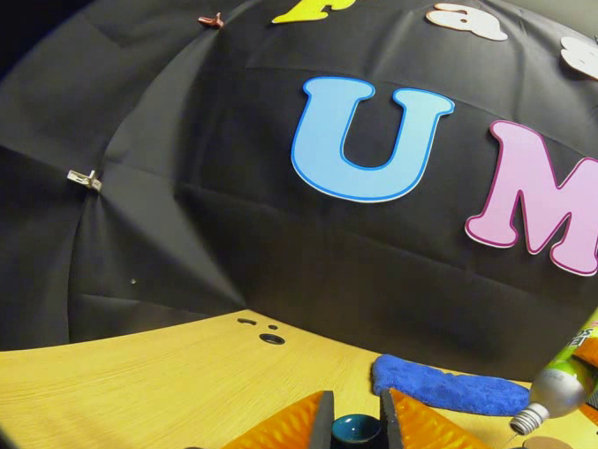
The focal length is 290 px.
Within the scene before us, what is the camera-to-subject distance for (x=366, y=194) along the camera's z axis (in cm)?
57.1

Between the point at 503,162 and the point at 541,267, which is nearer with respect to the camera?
the point at 541,267

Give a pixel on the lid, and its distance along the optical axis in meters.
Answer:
[356,434], 0.090 meters

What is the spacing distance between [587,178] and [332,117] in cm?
62.2

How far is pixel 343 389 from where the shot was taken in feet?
1.21

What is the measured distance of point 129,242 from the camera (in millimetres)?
602

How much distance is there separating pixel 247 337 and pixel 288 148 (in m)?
0.47

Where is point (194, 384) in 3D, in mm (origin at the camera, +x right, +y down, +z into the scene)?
(-145, 217, 287)

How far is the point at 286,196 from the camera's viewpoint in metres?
0.64

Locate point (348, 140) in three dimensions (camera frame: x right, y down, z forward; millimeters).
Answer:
(100, -214, 595)

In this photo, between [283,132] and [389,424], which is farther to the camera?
[283,132]

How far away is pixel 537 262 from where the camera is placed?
42.7 cm

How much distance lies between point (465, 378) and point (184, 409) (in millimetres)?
523

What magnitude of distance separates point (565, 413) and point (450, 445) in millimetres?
212

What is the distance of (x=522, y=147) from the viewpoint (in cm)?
46.5

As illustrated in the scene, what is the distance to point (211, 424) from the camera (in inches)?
8.36

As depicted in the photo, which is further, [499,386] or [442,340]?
[442,340]

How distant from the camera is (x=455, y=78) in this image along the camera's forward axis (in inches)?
21.23
